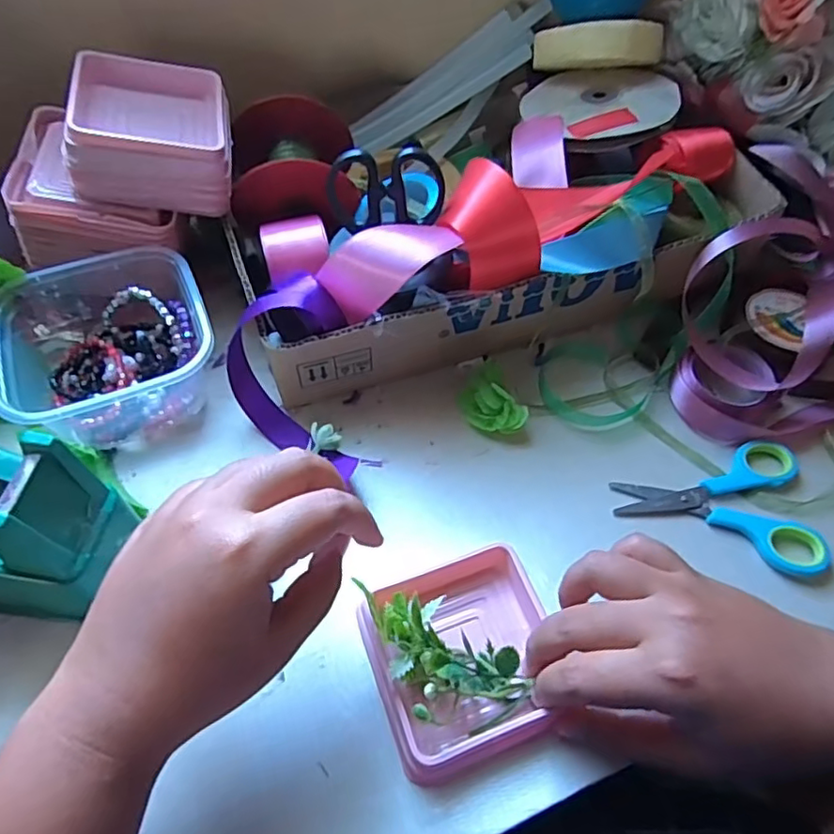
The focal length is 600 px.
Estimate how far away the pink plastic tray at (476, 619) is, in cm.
30.0
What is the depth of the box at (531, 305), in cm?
41.0
